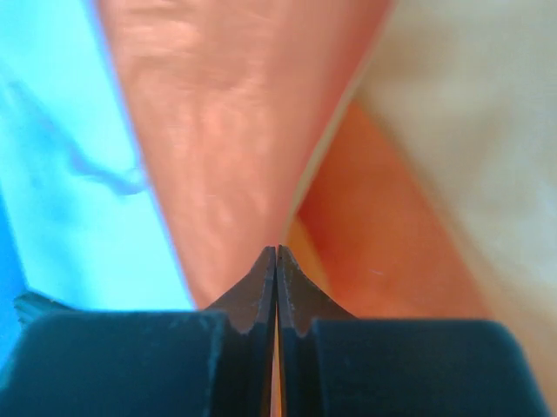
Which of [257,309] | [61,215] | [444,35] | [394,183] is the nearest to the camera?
[257,309]

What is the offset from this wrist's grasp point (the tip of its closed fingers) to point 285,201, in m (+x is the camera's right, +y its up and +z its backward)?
(0.006, 0.026, -0.103)

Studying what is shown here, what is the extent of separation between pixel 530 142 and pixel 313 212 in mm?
132

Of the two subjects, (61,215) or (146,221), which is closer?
(146,221)

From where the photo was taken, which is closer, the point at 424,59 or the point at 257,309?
the point at 257,309

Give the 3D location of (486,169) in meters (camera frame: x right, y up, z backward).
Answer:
(0.114, 0.024, -0.185)

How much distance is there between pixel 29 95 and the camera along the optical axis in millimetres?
438

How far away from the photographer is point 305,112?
227mm

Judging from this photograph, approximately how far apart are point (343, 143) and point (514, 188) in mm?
99

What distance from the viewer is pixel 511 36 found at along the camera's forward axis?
0.544 ft

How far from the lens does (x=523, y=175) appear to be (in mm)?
177

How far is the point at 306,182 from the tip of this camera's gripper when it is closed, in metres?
0.101

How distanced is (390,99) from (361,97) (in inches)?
0.70

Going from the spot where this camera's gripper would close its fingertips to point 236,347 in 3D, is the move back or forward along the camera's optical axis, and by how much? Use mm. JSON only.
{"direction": "back", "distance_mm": 108}

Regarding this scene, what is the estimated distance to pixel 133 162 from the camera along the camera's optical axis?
0.351 m

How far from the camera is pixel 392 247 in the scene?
22.2cm

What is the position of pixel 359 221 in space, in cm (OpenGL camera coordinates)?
(5.4, -0.5, -22.9)

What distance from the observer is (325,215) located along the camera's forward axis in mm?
240

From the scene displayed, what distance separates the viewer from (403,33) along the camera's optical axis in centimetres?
19.0

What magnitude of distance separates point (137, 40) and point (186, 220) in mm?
164

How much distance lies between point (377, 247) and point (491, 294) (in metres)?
0.071

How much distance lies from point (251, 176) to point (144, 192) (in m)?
0.147

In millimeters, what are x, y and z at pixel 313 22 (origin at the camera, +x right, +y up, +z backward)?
(21, 118, -207)

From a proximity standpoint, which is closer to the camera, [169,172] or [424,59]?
[424,59]

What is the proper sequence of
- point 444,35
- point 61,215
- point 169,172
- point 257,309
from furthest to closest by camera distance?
point 61,215 > point 169,172 > point 444,35 > point 257,309

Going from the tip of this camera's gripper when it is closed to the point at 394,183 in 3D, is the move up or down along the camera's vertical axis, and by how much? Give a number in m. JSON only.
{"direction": "up", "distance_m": 0.036}

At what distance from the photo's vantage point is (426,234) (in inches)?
8.25
